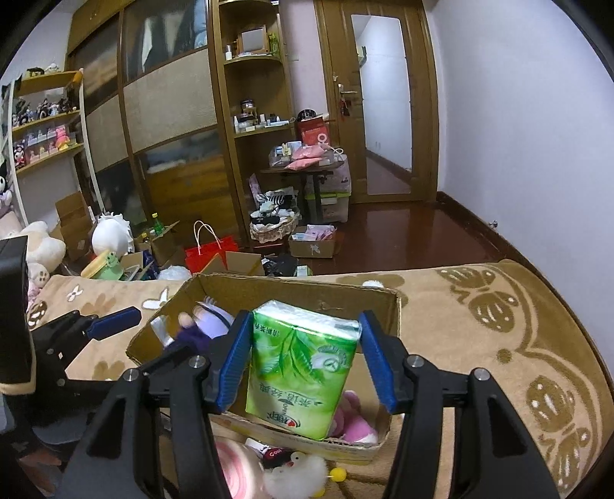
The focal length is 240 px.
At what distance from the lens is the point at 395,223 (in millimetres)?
1609

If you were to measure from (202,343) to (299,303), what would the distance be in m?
0.112

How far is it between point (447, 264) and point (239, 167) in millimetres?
1265

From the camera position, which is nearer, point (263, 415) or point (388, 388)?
point (388, 388)

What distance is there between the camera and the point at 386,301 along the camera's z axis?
0.217m

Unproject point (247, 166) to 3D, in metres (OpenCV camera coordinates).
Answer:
(-0.345, -0.513, 1.283)

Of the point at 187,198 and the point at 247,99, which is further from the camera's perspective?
the point at 187,198

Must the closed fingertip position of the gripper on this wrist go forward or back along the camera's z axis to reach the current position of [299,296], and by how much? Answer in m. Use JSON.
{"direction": "forward", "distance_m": 0.119}

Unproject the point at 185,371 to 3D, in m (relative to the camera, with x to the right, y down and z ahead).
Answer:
(-0.042, 0.041, 0.068)

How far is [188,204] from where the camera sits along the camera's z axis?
138.0 cm

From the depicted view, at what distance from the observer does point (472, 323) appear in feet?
0.879

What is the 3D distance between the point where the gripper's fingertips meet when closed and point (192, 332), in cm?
11.5

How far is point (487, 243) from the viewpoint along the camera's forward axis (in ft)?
3.963

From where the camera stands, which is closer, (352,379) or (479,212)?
(352,379)

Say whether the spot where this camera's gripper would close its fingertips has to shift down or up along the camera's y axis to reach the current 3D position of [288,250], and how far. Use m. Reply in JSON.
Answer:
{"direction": "up", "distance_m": 0.063}

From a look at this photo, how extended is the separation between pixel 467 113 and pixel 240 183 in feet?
5.302

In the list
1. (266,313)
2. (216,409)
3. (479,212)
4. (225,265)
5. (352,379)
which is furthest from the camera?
(479,212)

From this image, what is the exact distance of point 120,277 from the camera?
778 millimetres

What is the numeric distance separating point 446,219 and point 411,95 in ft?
3.391

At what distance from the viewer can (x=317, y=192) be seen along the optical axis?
1249 mm

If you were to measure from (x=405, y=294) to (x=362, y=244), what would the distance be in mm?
1070

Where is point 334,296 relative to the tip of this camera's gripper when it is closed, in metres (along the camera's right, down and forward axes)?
(0.027, 0.005, 0.105)

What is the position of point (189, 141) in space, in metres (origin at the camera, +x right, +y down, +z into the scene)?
(-0.718, -0.697, 1.203)

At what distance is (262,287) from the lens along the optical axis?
0.844ft

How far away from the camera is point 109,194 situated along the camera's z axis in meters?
1.335

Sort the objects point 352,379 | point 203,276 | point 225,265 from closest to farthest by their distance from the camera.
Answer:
point 352,379
point 203,276
point 225,265

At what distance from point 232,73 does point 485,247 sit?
1.861 metres
